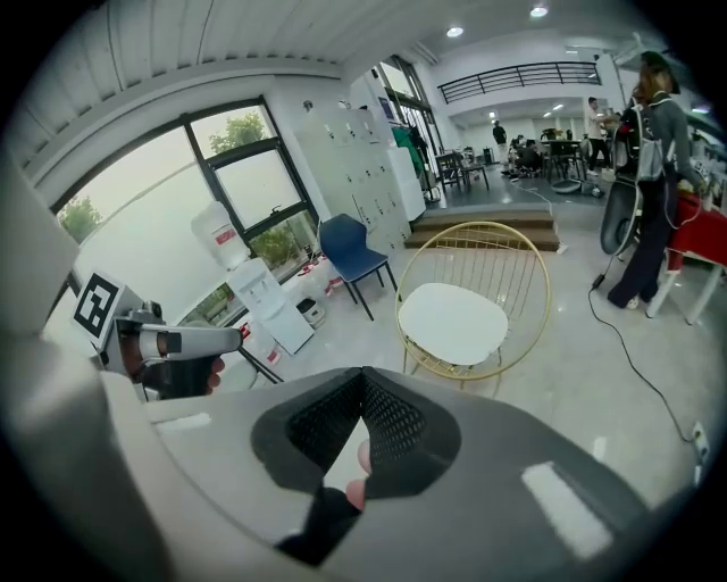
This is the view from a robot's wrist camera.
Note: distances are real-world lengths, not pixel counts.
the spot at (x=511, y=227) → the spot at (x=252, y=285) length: 2.58 m
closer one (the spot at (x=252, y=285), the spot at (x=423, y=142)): The spot at (x=252, y=285)
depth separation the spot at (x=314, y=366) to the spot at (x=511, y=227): 0.29 m
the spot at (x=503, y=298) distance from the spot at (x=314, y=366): 1.53 m
